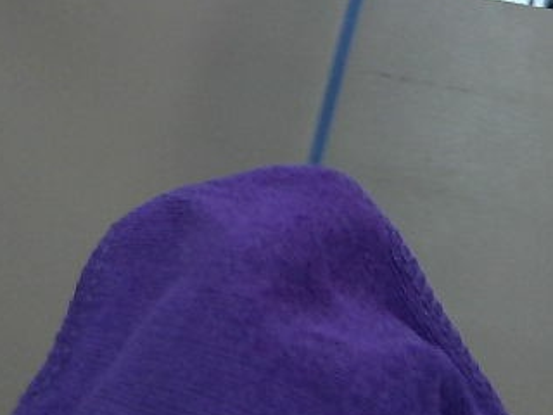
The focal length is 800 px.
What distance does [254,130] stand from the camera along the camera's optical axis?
57.1 cm

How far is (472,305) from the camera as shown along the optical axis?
0.53 meters

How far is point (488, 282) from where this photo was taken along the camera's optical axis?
20.92 inches

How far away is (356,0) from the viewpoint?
59.5cm

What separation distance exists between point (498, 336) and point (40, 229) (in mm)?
319

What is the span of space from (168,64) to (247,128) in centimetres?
8.0

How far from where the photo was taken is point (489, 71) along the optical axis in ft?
1.88

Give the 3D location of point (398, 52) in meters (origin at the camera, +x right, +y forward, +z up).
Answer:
(0.089, 0.581, 0.113)

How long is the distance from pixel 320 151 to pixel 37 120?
210 mm

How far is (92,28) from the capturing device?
60.3cm

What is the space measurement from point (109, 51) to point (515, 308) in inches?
13.52

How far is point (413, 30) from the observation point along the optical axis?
0.59m

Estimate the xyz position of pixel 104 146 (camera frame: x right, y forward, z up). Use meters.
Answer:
(-0.124, 0.575, 0.044)

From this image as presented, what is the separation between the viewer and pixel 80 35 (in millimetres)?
602

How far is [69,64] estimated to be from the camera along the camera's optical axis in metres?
0.59

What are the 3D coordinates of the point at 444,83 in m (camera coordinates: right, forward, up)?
(0.121, 0.573, 0.089)

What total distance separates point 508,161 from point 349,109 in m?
0.12

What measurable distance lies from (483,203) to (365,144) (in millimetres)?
90
